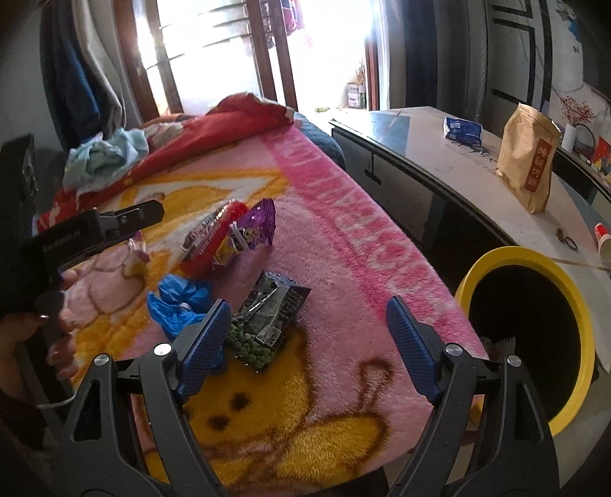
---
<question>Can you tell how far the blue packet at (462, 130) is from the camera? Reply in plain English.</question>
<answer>About 672 millimetres.</answer>
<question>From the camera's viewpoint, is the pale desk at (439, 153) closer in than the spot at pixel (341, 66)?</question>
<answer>Yes</answer>
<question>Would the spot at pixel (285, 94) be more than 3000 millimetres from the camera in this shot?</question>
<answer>No</answer>
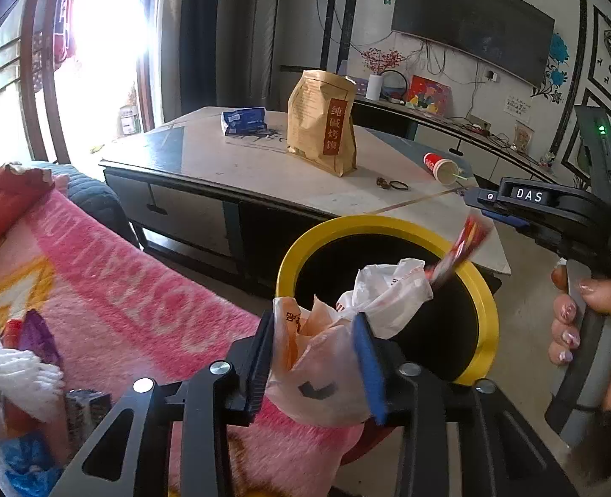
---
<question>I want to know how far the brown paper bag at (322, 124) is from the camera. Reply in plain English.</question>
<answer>It's about 561 millimetres away.</answer>
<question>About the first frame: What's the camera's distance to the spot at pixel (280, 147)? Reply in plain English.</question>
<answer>It's 409 millimetres away.</answer>
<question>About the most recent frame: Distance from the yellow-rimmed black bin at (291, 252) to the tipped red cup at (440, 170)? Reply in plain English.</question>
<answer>roughly 586 millimetres</answer>
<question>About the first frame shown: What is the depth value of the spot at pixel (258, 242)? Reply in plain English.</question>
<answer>I'd say 220 millimetres.</answer>
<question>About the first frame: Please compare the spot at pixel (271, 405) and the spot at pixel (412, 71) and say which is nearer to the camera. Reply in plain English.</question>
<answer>Looks like the spot at pixel (271, 405).</answer>
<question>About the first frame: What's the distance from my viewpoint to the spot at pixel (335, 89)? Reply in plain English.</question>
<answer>2414 millimetres, roughly.</answer>
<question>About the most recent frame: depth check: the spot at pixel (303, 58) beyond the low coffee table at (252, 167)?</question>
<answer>Yes</answer>
